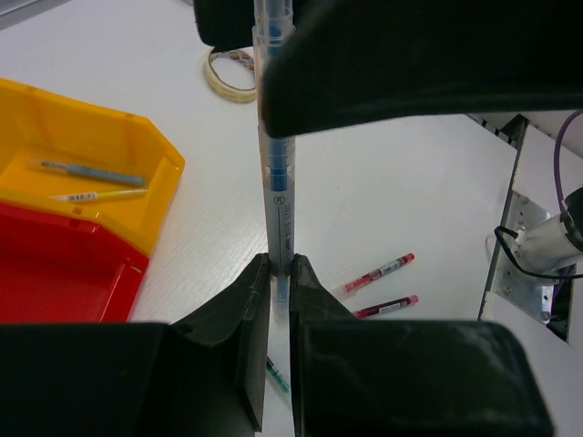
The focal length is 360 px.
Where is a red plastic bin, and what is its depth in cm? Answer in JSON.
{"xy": [67, 270], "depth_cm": 32.9}
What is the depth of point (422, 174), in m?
0.54
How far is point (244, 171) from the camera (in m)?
0.45
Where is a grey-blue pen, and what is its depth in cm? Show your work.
Location: (71, 168)
Edge pixels: (30, 161), (144, 182)
Size in the image = √((144 - 30)² + (182 - 161)²) = 116 px
Real size ≈ 11.5 cm
Distance from the camera = focal length × real size / size in the image = 360 × 11.5 / 116 = 35.7 cm
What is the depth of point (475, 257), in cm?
49.5
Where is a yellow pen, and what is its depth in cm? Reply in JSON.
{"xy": [92, 196], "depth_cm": 35.8}
